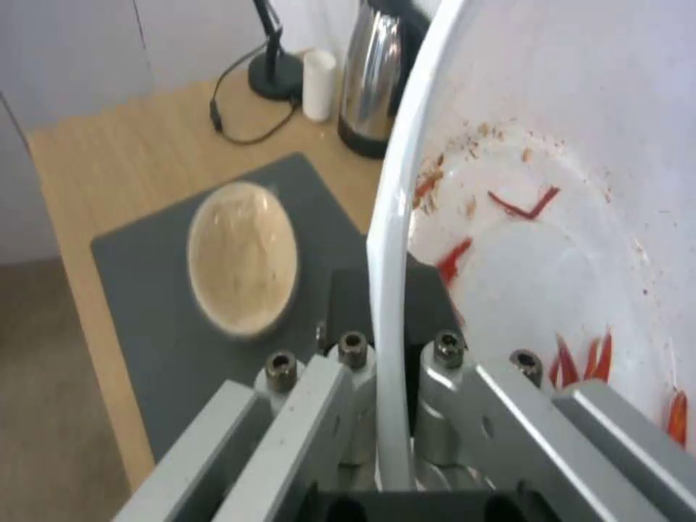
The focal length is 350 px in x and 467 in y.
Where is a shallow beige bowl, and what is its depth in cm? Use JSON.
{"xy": [243, 245], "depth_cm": 57.2}
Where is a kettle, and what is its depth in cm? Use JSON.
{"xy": [390, 30], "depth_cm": 62.8}
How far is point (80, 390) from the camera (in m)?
1.16
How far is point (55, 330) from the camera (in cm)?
124.0
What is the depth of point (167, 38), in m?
1.09
